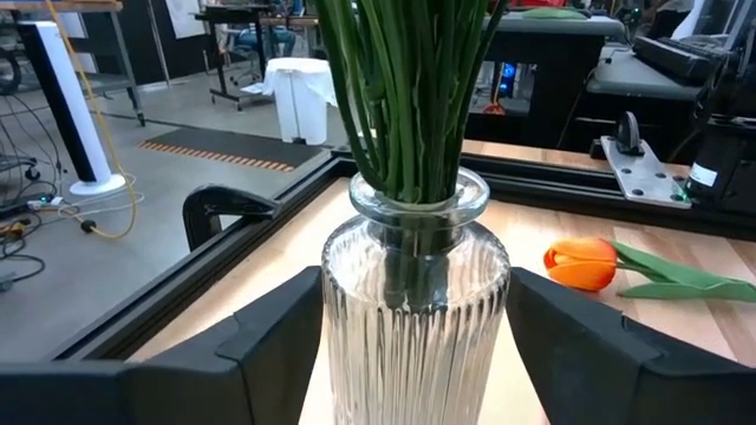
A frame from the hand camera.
<question>How far from the tips of my gripper is the orange tulip? [inches] No need to be exact.</question>
<answer>7 inches</answer>
<question>Estimate the distance between the camera and the small vase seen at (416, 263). [inches] No need to be exact.</question>
<answer>4 inches</answer>
